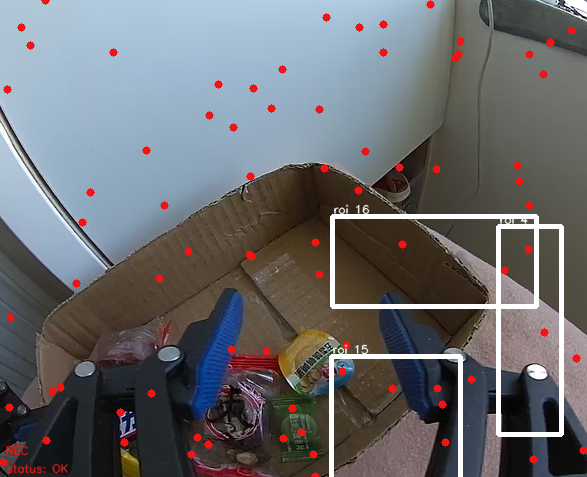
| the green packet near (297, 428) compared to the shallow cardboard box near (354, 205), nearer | the green packet |
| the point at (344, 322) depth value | 19.7 cm |
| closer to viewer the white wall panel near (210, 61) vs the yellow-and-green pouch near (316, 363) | the yellow-and-green pouch |
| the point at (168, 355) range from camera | 7.7 cm |
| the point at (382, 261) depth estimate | 21.2 cm |
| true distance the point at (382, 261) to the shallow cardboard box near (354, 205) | 4.6 cm |
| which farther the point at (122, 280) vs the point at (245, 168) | the point at (245, 168) |
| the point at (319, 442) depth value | 14.8 cm |
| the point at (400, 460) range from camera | 13.5 cm |
